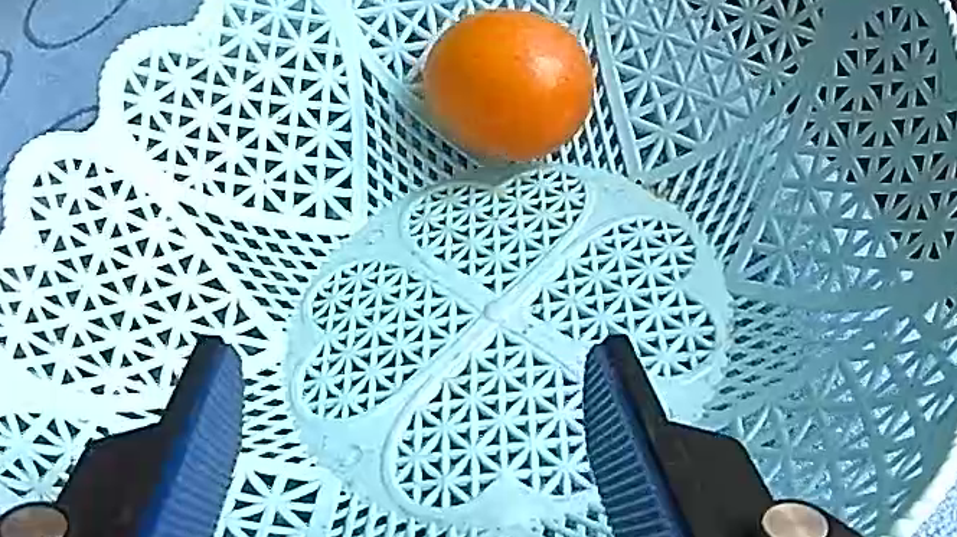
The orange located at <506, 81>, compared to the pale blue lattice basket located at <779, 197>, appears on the left side in the image.
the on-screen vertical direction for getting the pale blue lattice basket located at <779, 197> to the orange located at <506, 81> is up
